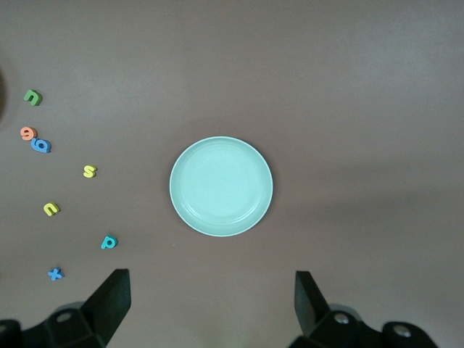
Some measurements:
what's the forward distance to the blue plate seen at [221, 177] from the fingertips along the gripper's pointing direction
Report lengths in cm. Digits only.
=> 39.5
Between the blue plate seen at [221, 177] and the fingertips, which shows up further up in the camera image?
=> the blue plate seen at [221, 177]
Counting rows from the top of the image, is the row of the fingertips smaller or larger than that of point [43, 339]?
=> smaller
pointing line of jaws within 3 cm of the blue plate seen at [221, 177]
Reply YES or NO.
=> YES
